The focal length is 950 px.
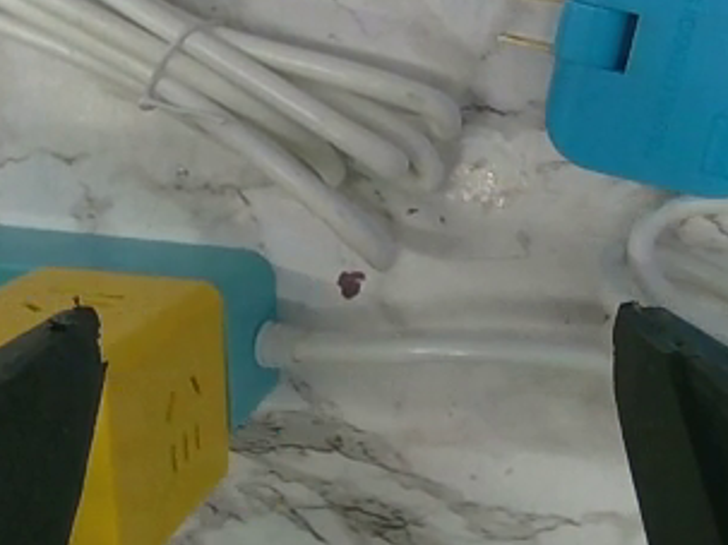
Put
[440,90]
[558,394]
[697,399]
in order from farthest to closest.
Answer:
1. [558,394]
2. [440,90]
3. [697,399]

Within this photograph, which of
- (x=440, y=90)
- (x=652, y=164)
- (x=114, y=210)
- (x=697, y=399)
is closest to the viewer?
(x=697, y=399)

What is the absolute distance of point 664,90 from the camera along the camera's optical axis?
217 millimetres

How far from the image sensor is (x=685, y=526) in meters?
0.115

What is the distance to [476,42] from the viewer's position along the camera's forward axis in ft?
0.802

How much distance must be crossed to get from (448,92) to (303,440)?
0.122m

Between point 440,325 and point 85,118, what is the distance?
0.411 feet

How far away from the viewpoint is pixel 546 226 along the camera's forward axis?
0.256 meters

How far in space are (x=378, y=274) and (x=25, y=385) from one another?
164mm

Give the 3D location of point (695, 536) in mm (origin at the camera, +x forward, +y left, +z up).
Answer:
(111, -39, -31)

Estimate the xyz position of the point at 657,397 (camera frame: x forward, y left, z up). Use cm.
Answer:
(12.6, -3.9, -1.7)

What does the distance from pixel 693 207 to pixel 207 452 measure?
0.144 meters

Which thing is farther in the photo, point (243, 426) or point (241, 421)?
point (243, 426)

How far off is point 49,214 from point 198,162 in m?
0.059

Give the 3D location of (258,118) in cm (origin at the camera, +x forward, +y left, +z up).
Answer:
(24.1, 2.7, 4.0)

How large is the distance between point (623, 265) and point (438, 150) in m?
0.059

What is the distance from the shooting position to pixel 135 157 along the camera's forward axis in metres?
0.288

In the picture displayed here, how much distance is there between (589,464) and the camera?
0.276m

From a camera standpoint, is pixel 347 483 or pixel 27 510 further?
pixel 347 483

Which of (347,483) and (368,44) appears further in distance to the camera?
(347,483)

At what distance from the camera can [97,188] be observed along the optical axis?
0.297 m

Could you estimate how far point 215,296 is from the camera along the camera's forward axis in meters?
0.256

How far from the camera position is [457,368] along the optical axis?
0.915 ft
